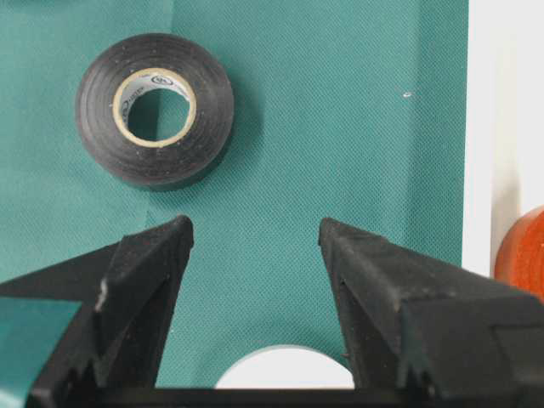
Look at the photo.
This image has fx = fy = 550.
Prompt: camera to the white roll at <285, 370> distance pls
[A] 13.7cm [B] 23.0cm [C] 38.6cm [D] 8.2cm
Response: B

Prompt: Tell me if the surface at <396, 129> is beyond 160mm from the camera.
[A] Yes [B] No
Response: A

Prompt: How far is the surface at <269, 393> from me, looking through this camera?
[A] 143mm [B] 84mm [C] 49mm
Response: B

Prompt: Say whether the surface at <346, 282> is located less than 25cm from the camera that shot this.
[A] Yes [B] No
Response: A

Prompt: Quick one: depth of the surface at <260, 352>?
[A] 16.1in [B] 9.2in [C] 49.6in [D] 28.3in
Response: B

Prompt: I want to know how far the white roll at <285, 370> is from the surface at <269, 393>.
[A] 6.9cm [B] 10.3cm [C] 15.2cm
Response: C

